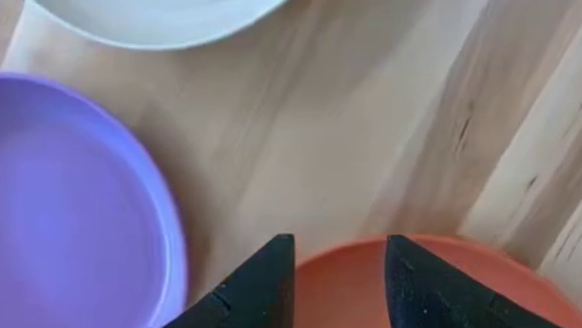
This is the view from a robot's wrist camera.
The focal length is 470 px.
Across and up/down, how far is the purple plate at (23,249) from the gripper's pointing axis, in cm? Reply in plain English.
Shift 17.6cm left and 7.9cm down.
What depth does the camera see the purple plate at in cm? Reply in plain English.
About 27.3cm.
